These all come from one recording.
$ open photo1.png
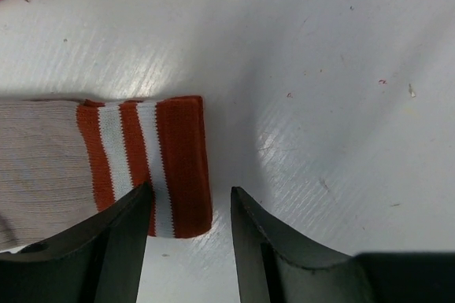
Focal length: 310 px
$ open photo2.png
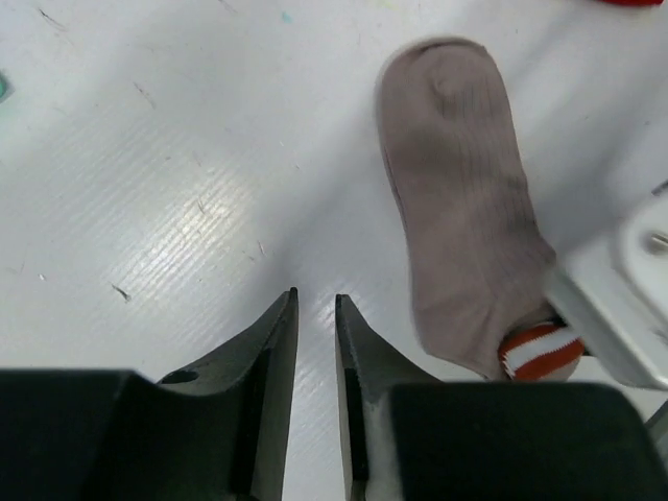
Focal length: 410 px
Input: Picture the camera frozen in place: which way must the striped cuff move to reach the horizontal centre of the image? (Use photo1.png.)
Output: right
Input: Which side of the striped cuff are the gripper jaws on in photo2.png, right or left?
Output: left
